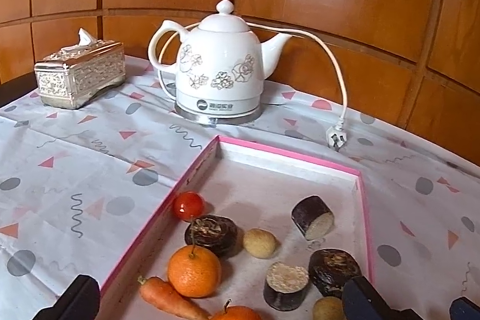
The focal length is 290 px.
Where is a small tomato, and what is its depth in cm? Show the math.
Pixel: (189, 205)
Opposite edges: (172, 213), (202, 198)
Span in the image = √((202 - 172)² + (213 - 198)²) = 34 px
True span ≈ 3.1 cm
Depth = focal length × true span / span in the image = 290 × 3.1 / 34 = 26.4 cm
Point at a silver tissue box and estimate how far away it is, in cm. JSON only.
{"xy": [81, 74], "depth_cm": 46.7}
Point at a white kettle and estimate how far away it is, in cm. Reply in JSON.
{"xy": [218, 69], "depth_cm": 40.5}
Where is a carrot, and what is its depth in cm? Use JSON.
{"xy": [171, 299], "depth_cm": 19.3}
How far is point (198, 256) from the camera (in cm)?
20.5
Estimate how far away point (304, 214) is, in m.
0.260
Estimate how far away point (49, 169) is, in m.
0.337
